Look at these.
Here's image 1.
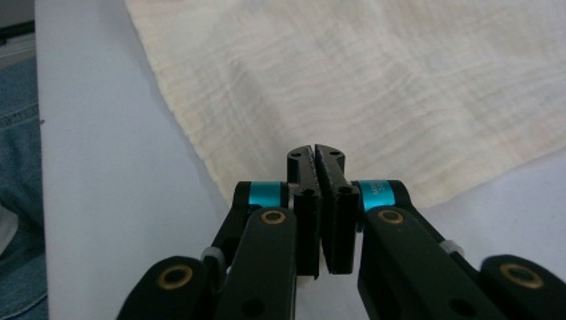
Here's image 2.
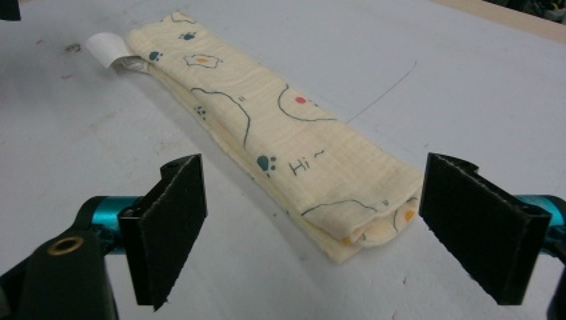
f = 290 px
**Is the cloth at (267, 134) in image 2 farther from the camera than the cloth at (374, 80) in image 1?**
Yep.

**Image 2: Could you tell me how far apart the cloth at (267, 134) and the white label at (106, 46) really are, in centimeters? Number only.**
19.1

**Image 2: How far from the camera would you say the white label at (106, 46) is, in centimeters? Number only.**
26.5

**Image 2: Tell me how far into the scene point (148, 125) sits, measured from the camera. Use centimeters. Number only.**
24.0

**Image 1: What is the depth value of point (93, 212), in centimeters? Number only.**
13.5

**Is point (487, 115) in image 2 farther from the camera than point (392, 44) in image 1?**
Yep.

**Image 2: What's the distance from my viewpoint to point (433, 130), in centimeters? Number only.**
21.8

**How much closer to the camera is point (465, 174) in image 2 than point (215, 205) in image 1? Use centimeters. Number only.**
5.1

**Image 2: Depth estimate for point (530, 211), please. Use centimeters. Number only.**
6.5

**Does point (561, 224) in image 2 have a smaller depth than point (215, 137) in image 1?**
Yep.

